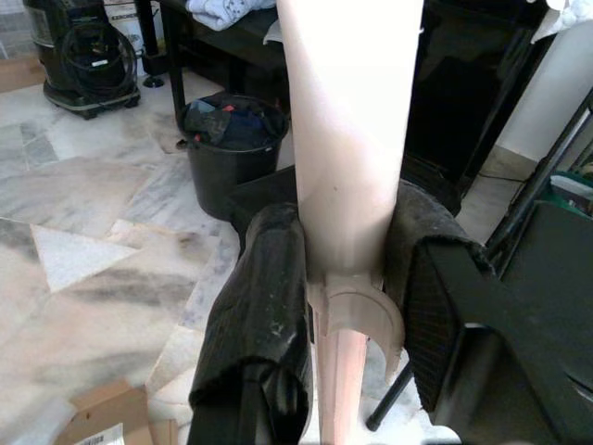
Q: What's the depth of the spot at (146, 177) in this frame? Roughly is fine.
A: 119 cm
Q: What's the depth of the spot at (258, 40) in this frame? Roughly is fine.
A: 92 cm
Q: What's the depth of the spot at (525, 218) in this frame? Roughly is fine.
A: 65 cm
Q: What's the depth of the spot at (157, 326) in this frame? Roughly is fine.
A: 85 cm
